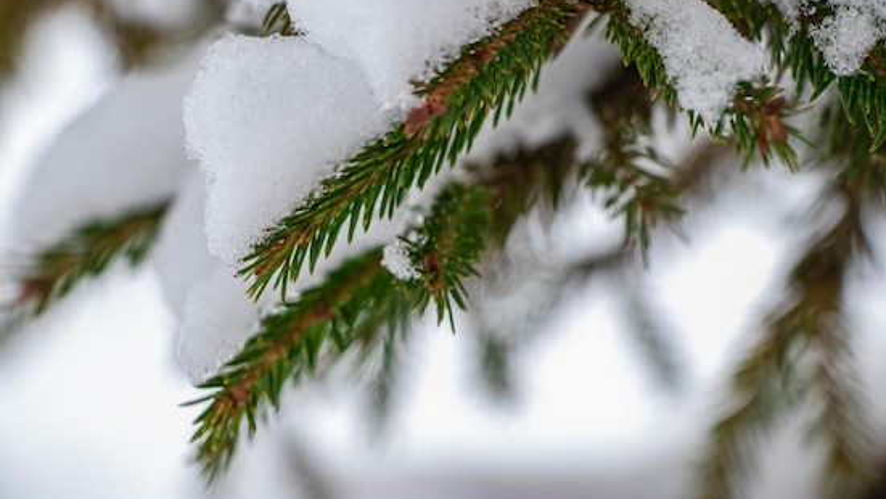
Query: I'd like to know the distance between the fir branch seen at (373, 300) and the conifer twig seen at (415, 144). (Unit: m)
Result: The conifer twig seen at (415, 144) lies at a distance from the fir branch seen at (373, 300) of about 0.074 m.
Query: does the camera sit more than 0.4 m from the conifer twig seen at (415, 144)
Result: no
Query: Say which is more distant from the camera: point (824, 70) or point (560, 82).
Result: Checking point (824, 70) against point (560, 82), the farther from the camera turns out to be point (560, 82).
Query: Tell me the distance between the camera and the clump of snow seen at (272, 131). (Unit: m)
Result: Seen from the camera, the clump of snow seen at (272, 131) lies at a depth of 0.315 m.
Query: Find the distance between the fir branch seen at (373, 300) and the camera. (Unit: m)
Result: Seen from the camera, the fir branch seen at (373, 300) lies at a depth of 0.356 m.
Query: i need the depth for point (558, 160)
(Unit: m)
Result: Point (558, 160) lies at roughly 0.417 m from the camera.
Query: Can you estimate how far the clump of snow seen at (272, 131) is from point (558, 160), in m?
Result: distance from point (558, 160) to the clump of snow seen at (272, 131) is roughly 0.133 m
